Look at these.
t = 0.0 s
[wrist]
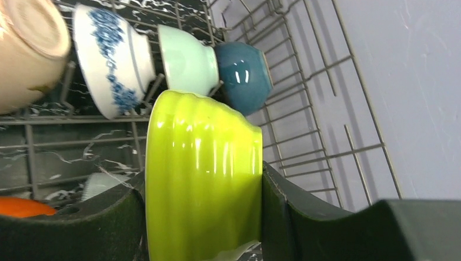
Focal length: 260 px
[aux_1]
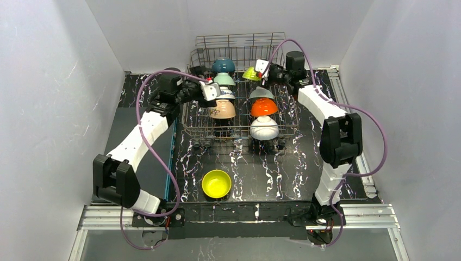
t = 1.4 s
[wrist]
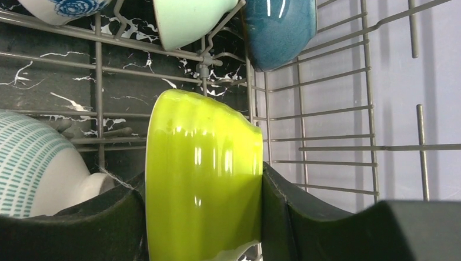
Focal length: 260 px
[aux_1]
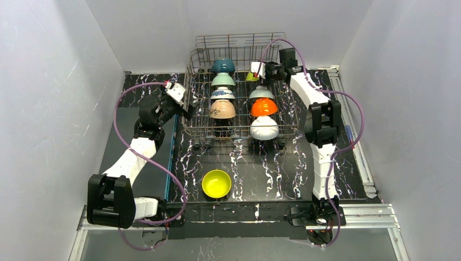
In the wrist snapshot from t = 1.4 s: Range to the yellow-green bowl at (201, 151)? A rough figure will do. 103 mm.
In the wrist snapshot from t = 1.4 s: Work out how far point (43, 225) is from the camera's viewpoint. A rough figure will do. 43 mm.
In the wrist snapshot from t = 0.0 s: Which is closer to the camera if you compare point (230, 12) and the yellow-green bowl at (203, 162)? The yellow-green bowl at (203, 162).
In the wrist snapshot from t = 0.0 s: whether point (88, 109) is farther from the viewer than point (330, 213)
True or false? True.
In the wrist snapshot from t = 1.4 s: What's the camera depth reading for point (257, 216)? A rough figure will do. 117 mm.
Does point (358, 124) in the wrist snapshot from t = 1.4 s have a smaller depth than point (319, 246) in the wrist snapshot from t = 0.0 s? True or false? False.
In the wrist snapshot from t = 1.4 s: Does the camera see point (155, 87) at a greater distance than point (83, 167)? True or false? True.
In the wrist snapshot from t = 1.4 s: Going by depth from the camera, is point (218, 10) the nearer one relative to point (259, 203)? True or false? False.
